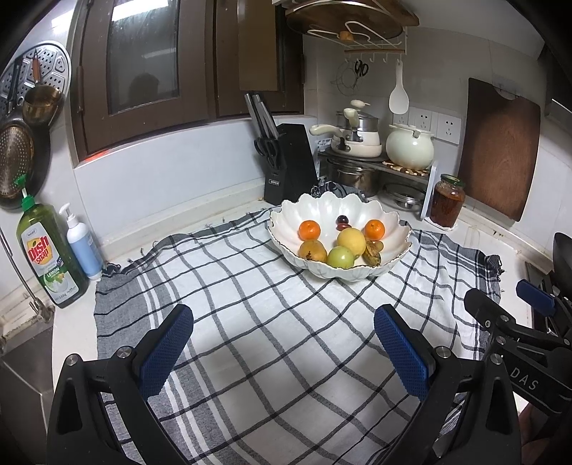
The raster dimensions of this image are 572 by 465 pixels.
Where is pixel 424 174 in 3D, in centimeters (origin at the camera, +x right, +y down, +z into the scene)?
(41.4, -20.0, 52.5)

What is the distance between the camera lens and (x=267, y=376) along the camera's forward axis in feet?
0.79

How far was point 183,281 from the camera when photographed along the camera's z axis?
1.256ft

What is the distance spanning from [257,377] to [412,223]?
0.56 metres

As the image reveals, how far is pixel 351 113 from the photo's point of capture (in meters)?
0.45

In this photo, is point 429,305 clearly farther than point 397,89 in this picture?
No

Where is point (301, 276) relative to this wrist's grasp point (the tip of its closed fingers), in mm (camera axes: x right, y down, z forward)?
(33, 25, 261)

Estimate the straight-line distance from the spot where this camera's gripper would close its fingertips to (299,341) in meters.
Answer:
0.18

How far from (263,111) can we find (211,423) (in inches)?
23.00

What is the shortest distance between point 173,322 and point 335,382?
226 millimetres

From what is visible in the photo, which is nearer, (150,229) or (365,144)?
(150,229)

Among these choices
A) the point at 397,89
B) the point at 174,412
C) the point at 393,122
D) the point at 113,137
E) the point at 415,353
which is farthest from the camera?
the point at 393,122

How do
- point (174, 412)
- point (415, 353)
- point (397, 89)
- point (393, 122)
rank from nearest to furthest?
1. point (415, 353)
2. point (174, 412)
3. point (397, 89)
4. point (393, 122)

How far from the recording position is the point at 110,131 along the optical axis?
354 mm

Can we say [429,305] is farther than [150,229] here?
No

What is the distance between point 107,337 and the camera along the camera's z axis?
25.4 centimetres

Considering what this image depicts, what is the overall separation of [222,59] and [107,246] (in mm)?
601

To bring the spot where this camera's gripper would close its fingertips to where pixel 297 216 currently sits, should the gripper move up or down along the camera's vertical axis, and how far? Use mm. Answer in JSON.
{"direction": "up", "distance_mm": 96}

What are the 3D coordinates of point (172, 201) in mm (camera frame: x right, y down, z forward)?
(-290, -110, 517)

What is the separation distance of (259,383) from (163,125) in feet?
1.88

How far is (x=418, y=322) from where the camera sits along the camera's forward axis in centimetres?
28.9

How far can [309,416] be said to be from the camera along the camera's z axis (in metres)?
0.19

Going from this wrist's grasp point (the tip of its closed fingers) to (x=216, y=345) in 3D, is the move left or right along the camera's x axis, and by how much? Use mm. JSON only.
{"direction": "left", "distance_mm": 93}

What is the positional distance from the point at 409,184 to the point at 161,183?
0.79 metres

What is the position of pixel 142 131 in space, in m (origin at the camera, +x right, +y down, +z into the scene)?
(-0.346, -0.274, 0.407)

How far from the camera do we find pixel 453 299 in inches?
12.30

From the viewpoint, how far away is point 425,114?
0.53m
